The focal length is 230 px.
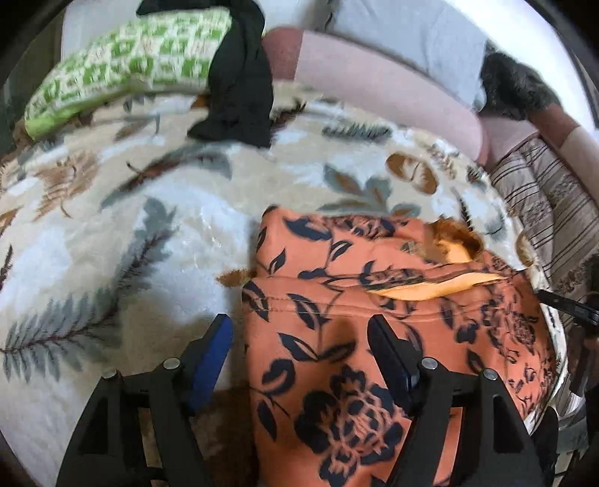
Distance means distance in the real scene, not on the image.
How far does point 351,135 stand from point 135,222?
0.39 m

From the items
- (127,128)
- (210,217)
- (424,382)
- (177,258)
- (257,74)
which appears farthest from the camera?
(257,74)

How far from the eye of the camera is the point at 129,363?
0.10 meters

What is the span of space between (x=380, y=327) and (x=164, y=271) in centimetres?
12.8

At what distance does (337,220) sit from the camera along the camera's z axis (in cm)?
19.7

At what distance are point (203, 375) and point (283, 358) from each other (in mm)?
47

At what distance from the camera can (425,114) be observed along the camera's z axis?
0.45 m

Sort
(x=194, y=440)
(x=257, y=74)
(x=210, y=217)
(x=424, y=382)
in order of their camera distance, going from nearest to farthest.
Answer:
1. (x=194, y=440)
2. (x=424, y=382)
3. (x=210, y=217)
4. (x=257, y=74)

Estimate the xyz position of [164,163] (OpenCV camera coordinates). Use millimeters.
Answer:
(-153, -108, 216)

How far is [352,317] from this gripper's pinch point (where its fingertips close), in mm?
33

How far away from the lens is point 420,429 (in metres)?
0.04

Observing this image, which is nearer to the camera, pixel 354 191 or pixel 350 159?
pixel 354 191

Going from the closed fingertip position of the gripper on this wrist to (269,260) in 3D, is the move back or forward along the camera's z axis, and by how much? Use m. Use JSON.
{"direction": "forward", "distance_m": 0.026}

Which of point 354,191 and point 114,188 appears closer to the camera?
point 114,188

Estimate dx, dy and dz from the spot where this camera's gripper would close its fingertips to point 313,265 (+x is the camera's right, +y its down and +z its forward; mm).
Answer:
(11, -29, 36)

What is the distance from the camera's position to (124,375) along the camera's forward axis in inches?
3.87

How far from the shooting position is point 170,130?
255mm

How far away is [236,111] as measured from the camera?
0.28m

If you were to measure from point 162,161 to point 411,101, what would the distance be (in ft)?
1.87

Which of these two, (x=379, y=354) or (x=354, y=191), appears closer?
(x=379, y=354)

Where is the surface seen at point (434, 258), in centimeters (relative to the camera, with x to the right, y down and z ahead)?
(14.9, 0.1, 21.9)

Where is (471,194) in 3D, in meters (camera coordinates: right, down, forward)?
(0.426, -0.156, 0.430)

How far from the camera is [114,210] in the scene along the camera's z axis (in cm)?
15.6

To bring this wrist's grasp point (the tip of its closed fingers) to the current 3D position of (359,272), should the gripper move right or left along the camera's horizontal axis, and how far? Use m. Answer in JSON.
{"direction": "right", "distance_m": 0.048}

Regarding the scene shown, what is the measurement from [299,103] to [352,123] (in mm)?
110

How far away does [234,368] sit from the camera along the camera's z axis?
125mm

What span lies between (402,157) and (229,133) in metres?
0.32
